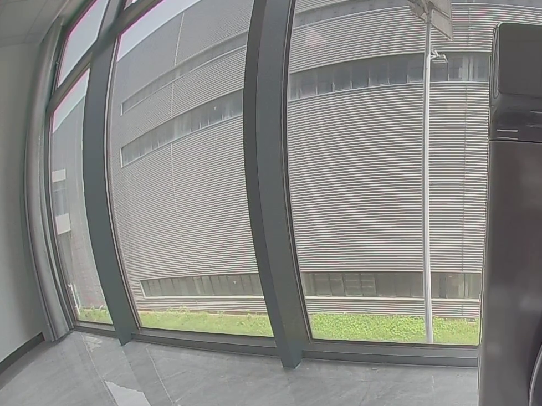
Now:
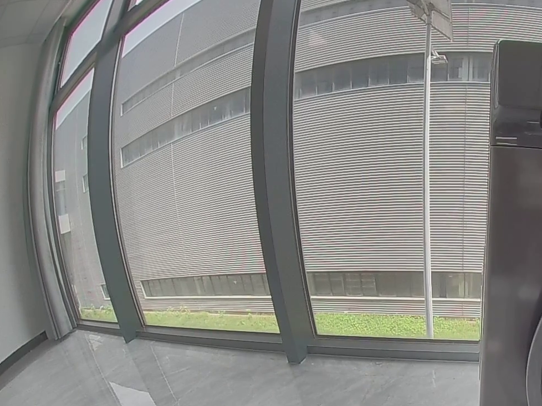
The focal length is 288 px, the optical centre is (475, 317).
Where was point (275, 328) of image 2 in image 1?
[270, 331]
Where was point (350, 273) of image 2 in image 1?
[348, 276]
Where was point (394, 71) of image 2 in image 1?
[394, 71]
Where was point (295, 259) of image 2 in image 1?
[289, 261]
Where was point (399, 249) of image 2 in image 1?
[398, 249]
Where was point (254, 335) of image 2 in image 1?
[248, 339]
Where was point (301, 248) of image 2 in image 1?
[297, 249]
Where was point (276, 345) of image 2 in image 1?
[271, 349]
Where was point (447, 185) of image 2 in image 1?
[447, 186]
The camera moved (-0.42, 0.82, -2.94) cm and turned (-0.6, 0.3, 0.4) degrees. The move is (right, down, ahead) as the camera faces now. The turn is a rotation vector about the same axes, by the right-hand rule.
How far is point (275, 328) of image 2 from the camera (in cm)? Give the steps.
In image 1: (270, 331)
Lens distortion: too large to triangulate
Estimated depth ≈ 123.2 cm
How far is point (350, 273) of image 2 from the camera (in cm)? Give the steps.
In image 1: (348, 276)
Lens distortion: too large to triangulate
Estimated depth ≈ 113.2 cm
